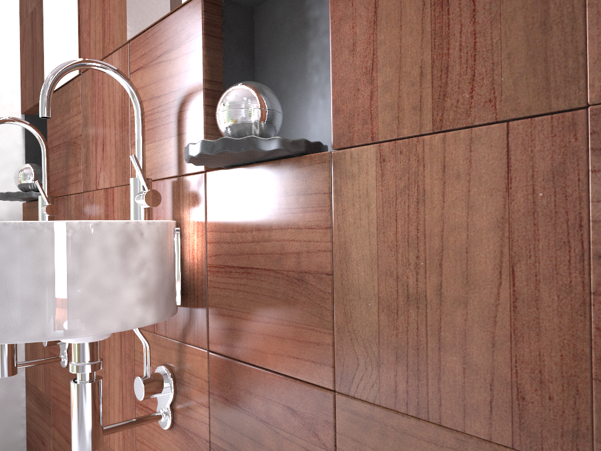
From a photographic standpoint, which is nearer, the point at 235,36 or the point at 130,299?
the point at 130,299

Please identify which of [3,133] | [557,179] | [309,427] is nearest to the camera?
[557,179]

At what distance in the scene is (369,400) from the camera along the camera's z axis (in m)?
0.64

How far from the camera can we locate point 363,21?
64cm

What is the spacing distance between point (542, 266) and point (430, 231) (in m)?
0.13

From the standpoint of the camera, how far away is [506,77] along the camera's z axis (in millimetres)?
503

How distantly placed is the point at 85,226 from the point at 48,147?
1037 mm

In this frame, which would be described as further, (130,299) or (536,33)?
(130,299)

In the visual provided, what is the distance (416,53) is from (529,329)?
1.03ft

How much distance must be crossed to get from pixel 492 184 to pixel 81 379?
0.78 meters

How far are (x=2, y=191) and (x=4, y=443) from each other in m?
0.88

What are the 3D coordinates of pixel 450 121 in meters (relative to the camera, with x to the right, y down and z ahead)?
(0.16, -0.11, 0.55)

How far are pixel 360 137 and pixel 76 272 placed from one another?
17.2 inches

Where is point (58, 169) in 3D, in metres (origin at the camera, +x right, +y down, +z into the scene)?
(-0.72, -0.17, 1.55)

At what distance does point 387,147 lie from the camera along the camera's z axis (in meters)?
0.61

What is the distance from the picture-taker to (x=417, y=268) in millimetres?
585

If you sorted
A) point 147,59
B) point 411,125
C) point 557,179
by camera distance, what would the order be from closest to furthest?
point 557,179 < point 411,125 < point 147,59

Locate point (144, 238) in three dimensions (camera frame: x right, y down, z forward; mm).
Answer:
(-245, 20, 815)

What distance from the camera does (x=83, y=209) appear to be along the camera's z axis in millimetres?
1395

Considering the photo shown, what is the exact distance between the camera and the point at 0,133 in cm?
183

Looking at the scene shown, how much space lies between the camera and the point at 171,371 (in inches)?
40.3

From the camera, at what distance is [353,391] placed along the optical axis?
0.66m

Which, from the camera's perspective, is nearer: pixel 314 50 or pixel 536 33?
pixel 536 33
